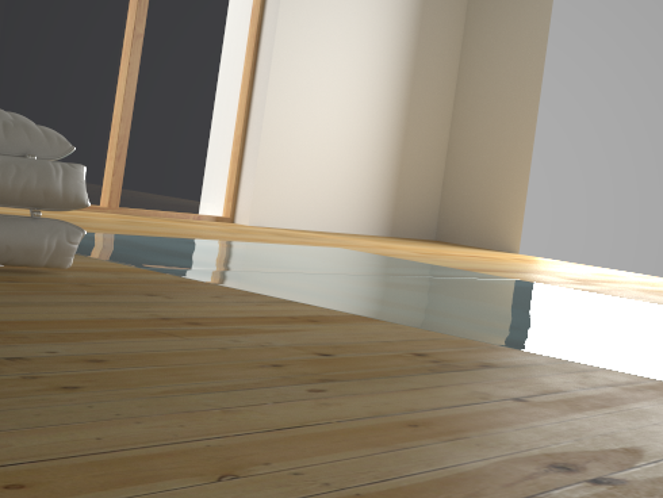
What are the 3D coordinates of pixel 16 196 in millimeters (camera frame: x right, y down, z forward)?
(-807, -137, 3171)

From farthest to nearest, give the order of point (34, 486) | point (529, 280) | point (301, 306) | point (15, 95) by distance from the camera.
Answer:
point (15, 95)
point (529, 280)
point (301, 306)
point (34, 486)

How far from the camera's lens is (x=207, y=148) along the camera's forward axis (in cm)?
730

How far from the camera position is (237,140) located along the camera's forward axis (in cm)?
749

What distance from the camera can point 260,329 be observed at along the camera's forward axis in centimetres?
273

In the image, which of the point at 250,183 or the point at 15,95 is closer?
the point at 15,95

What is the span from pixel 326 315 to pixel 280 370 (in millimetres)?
953

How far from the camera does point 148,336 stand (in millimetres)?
2413

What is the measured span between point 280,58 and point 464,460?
602 centimetres

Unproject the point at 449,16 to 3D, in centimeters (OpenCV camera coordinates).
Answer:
(88, -174, 886)

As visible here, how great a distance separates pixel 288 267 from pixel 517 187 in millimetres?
4393

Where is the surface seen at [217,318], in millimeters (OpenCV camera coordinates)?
(-261, 159, 2817)

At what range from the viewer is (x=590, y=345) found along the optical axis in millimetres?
3259

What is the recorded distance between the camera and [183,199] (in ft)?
23.7

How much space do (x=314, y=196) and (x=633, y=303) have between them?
126 inches

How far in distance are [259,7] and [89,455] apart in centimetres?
626

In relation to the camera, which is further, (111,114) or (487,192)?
(487,192)

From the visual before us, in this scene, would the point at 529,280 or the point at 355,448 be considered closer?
the point at 355,448

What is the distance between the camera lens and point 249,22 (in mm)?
7421

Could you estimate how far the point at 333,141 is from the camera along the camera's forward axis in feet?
26.2

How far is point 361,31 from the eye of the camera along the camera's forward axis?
26.4 feet

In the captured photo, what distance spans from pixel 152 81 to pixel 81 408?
17.6ft

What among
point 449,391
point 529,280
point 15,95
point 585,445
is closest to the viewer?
point 585,445
